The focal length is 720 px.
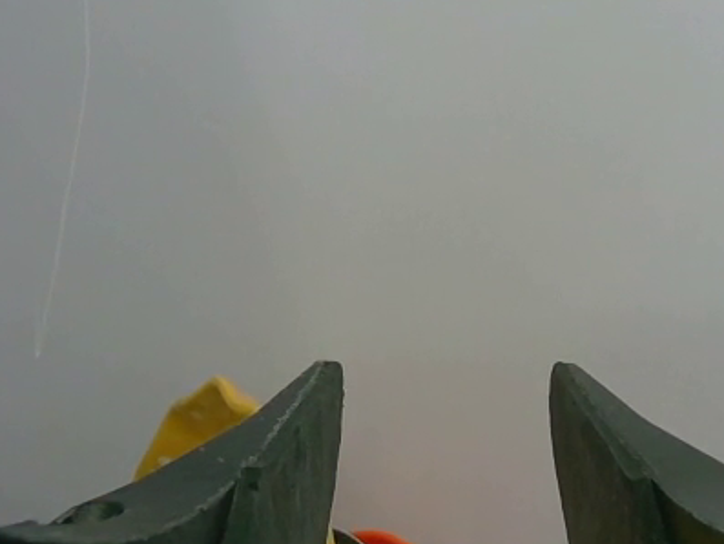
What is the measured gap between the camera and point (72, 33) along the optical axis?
434mm

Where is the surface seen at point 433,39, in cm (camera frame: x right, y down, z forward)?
(3.7, -11.8, 36.3)

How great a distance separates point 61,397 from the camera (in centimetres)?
47.4

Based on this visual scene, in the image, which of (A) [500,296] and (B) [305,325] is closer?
(A) [500,296]

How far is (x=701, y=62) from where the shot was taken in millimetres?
321

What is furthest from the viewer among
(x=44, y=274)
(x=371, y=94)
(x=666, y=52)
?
(x=44, y=274)

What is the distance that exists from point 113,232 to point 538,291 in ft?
0.83

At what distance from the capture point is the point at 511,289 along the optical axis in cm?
35.8

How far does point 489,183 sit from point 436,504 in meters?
0.18

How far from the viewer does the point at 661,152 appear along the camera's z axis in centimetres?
32.9

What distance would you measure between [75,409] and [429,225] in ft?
0.86

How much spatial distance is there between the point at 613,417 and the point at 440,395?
0.28 meters

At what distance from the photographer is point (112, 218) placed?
440mm

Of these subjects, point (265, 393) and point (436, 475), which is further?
point (265, 393)

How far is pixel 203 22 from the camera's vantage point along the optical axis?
404mm

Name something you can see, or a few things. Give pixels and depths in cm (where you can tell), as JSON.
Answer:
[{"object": "grey wall", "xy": [445, 115], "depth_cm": 36.3}, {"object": "yellow plate", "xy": [208, 411]}]

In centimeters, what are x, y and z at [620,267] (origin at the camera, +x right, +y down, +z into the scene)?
(12.7, -0.2, 33.9)

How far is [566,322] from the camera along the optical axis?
13.76 inches
